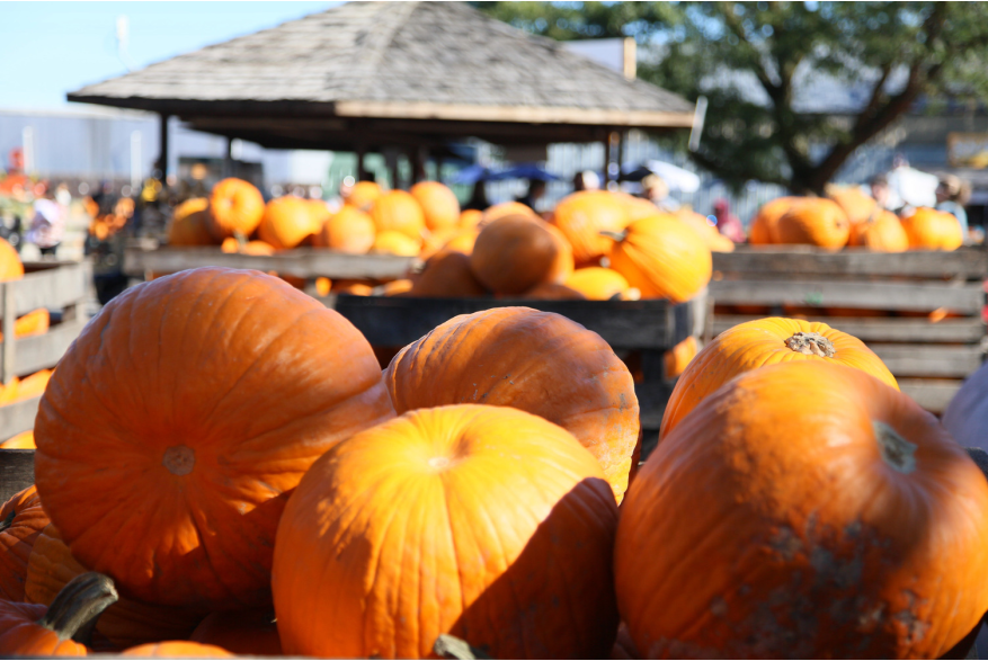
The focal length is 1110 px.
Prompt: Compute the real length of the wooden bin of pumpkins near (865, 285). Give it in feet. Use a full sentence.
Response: The longest measurement of the wooden bin of pumpkins near (865, 285) is around 3.7 feet.

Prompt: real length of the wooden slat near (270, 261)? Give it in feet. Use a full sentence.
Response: From one end to the other, the wooden slat near (270, 261) is roughly 3.8 feet.

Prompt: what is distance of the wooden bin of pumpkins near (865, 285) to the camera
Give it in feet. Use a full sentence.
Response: The depth of the wooden bin of pumpkins near (865, 285) is 14.4 feet.

